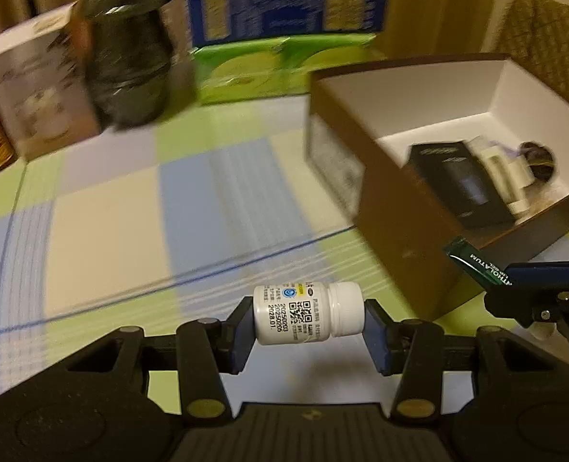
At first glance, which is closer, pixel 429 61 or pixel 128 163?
pixel 429 61

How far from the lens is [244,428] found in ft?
0.187

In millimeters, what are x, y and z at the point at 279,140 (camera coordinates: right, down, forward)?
(-7, -115, 447)

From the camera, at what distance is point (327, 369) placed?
0.892ft

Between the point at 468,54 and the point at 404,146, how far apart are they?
160mm

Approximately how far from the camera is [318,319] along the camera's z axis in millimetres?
139

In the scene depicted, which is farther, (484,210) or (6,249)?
(6,249)

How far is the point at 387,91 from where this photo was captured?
388mm

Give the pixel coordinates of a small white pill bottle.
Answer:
(306, 314)

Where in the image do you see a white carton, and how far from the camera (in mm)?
[37,91], 364 mm

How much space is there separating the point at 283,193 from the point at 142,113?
24.2cm

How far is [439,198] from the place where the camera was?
32.6 cm

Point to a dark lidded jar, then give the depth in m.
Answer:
(126, 39), 0.369 m

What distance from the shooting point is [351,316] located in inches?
5.53

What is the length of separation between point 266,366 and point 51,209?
32.2 cm

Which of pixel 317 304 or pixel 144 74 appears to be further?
pixel 144 74

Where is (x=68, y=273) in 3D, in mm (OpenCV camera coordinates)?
(-227, 46, 325)

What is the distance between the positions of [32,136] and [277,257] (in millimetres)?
393

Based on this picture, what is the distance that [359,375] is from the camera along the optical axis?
267mm

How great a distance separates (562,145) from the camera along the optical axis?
37.8 cm
